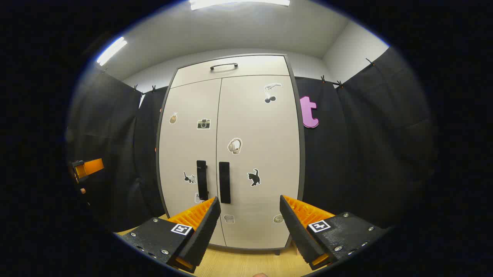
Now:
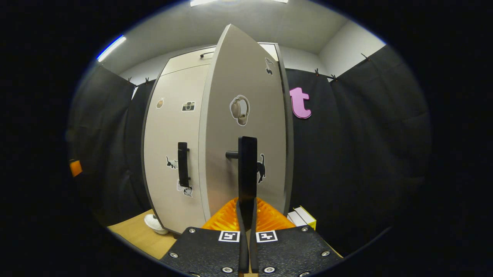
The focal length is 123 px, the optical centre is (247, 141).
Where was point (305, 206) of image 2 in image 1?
hidden
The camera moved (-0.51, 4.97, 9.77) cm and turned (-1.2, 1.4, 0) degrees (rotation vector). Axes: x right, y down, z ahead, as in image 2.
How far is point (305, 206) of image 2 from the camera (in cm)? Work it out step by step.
In image 1: hidden, so can't triangulate
Depth by eye ≈ 59.8 cm
